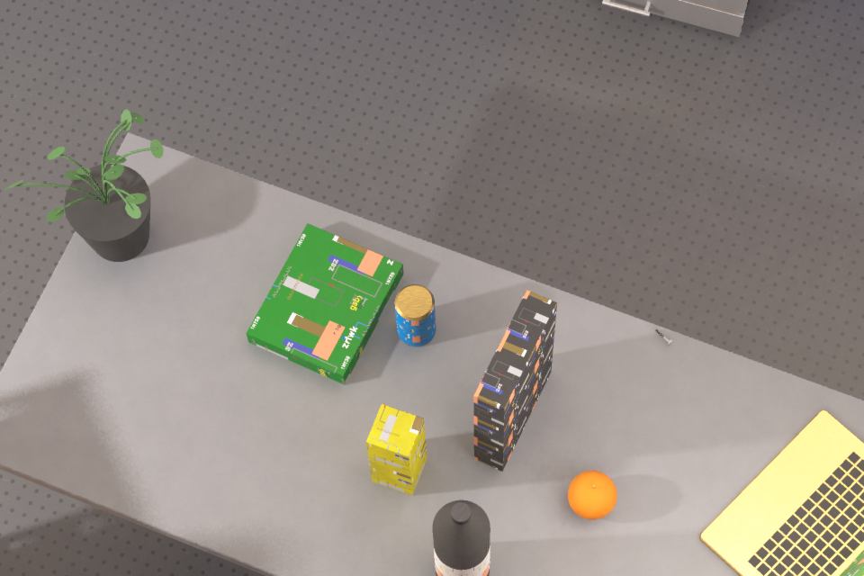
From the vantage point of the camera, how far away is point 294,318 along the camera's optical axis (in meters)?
3.400

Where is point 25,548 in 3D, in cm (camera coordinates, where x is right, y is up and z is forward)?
(-80.4, -51.5, 397.3)

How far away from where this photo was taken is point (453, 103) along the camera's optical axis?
4.357 meters

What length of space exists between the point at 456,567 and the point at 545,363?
392 millimetres

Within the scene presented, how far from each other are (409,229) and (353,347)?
894 mm

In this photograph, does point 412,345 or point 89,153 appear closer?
point 412,345

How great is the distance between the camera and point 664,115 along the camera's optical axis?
4333 mm

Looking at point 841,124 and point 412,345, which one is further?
point 841,124

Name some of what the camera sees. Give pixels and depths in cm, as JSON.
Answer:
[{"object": "can", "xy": [415, 315], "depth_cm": 331.0}, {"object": "bottle", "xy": [462, 540], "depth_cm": 300.8}]

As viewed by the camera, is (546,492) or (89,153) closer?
(546,492)

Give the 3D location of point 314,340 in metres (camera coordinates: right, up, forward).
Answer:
(-0.198, -0.089, 3.383)

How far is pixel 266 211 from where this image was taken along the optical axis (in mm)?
3529

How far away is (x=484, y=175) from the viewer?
428.5 cm

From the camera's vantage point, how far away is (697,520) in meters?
3.284

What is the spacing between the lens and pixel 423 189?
4274mm

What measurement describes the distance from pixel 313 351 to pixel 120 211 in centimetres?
40.3

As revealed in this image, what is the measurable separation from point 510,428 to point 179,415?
577 millimetres

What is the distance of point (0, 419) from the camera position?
338.2 cm
